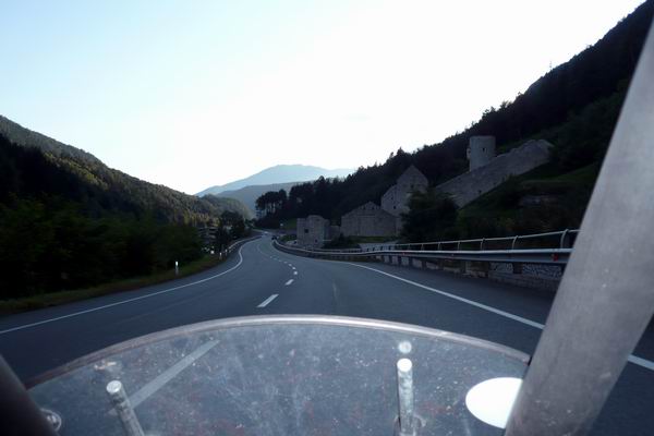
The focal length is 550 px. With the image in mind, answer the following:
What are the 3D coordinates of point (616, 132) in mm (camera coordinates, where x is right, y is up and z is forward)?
(456, 135, 869)

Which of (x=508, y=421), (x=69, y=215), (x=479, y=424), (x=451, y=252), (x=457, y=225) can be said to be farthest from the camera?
(x=457, y=225)

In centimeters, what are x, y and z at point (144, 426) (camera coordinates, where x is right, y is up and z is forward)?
(-53, -61, 160)

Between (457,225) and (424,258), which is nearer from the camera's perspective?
(424,258)

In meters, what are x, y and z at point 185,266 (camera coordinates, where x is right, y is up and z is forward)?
(-10.32, -3.55, 40.28)

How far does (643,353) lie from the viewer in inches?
234

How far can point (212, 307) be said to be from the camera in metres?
12.2

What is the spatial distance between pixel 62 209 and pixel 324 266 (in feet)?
48.2

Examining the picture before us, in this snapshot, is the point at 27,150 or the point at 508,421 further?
the point at 27,150

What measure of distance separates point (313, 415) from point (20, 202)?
22.7 metres

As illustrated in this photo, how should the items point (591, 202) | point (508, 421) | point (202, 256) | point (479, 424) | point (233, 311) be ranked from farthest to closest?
point (202, 256)
point (233, 311)
point (479, 424)
point (508, 421)
point (591, 202)

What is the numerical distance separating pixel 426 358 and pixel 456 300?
10013 millimetres

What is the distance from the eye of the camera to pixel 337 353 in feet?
6.09

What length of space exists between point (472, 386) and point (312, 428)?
51cm

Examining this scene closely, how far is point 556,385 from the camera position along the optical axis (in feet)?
3.31

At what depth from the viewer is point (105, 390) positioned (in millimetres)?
1629

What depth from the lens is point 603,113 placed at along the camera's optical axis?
58219 millimetres

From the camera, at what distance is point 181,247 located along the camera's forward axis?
45.4 m

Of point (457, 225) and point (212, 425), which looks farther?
point (457, 225)

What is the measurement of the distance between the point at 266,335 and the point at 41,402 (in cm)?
70

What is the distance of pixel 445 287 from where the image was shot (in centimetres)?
1462

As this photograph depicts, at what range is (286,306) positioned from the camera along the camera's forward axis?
11555 mm

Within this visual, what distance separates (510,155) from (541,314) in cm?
6882
